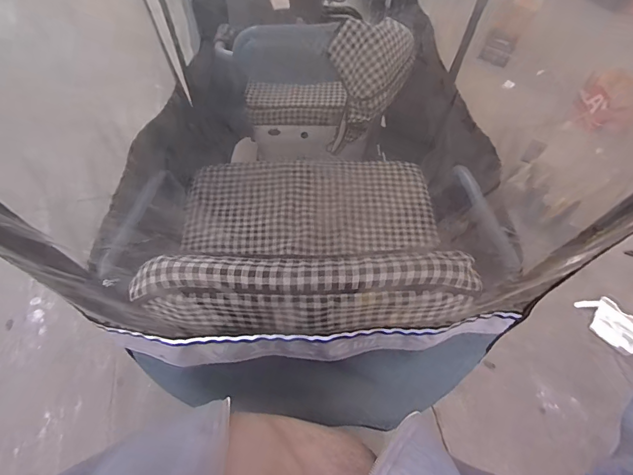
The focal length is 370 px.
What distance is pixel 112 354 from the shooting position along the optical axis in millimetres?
1441

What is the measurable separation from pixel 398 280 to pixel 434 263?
0.201ft

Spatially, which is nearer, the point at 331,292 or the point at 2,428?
the point at 331,292

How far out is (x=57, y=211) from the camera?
60.1cm

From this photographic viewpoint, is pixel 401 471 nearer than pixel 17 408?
Yes

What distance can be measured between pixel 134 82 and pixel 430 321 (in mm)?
788

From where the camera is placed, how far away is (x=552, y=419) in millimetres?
1420

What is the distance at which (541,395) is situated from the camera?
1492 mm

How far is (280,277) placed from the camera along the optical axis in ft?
1.787

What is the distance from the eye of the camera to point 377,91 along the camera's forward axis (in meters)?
1.038

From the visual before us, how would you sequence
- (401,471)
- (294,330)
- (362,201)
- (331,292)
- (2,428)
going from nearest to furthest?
(401,471), (331,292), (294,330), (362,201), (2,428)

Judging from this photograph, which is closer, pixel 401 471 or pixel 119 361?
pixel 401 471

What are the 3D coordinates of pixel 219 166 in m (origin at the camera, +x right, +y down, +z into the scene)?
(-0.299, -0.219, 1.137)

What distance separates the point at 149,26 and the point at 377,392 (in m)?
1.026

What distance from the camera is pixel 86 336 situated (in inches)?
58.11

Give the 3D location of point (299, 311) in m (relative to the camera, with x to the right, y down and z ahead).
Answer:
(-0.026, 0.116, 0.576)

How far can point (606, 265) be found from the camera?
6.027 ft

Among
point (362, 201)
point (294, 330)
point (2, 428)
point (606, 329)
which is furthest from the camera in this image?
point (606, 329)

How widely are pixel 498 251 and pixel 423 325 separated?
320mm

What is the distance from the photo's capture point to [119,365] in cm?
142.3

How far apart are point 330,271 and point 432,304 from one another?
17.6cm

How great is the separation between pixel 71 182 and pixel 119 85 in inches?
10.49

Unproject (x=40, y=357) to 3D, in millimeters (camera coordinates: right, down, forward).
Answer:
(-1086, 472, 1449)
